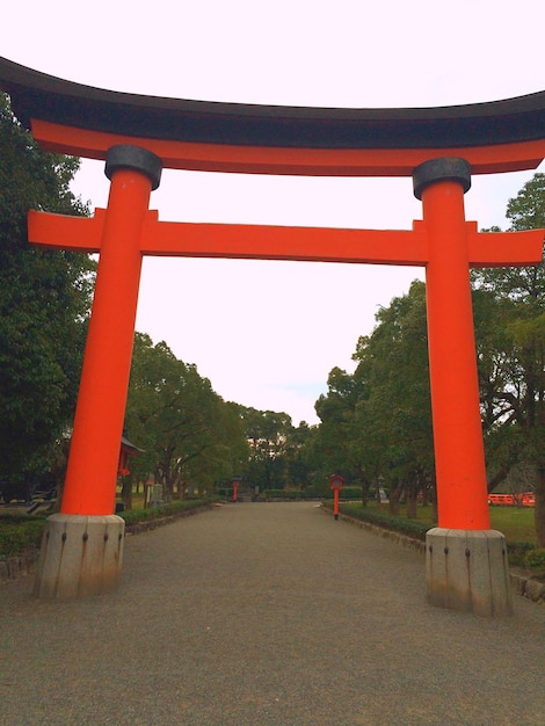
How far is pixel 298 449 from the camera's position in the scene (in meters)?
56.9

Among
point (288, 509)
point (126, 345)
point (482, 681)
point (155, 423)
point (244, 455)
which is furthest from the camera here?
point (244, 455)

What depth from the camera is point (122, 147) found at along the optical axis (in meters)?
7.81

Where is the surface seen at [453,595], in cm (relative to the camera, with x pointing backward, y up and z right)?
(-625, -305, 238)

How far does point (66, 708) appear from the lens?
3424 mm

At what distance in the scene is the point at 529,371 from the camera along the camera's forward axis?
11.3m

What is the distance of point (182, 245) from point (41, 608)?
539cm

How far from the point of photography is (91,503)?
6.59m

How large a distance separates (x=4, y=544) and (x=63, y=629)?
3.69 metres

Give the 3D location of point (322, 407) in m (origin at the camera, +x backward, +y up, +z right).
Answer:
(-29.66, -2.78, 3.14)

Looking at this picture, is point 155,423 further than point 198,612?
Yes

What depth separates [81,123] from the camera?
25.6ft

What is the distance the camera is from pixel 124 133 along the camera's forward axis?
26.0 feet

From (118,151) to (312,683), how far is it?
7777mm

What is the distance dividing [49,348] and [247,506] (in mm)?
32102

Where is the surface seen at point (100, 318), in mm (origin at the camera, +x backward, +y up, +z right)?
(-7199, 676, -2606)

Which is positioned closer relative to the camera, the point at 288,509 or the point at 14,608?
the point at 14,608

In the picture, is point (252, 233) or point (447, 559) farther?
point (252, 233)

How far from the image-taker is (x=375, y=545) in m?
13.8

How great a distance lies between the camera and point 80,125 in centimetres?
781

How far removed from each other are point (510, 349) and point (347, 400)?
1811 centimetres

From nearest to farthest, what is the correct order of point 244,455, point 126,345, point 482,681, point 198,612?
point 482,681 < point 198,612 < point 126,345 < point 244,455

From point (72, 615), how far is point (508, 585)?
5.49 meters
